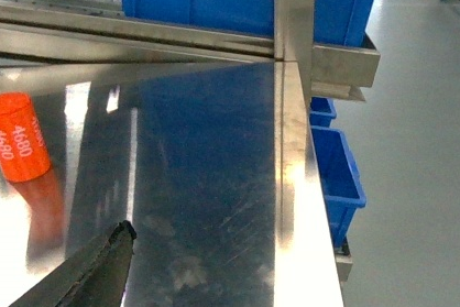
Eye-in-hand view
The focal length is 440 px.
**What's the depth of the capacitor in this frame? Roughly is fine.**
43 cm

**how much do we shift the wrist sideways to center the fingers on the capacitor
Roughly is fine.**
left 26 cm

